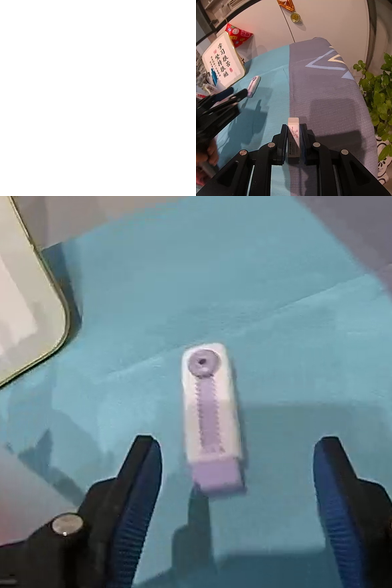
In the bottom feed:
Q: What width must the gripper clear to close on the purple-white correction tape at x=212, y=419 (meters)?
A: About 0.024 meters.
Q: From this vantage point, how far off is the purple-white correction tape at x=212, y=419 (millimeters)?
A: About 172 millimeters.
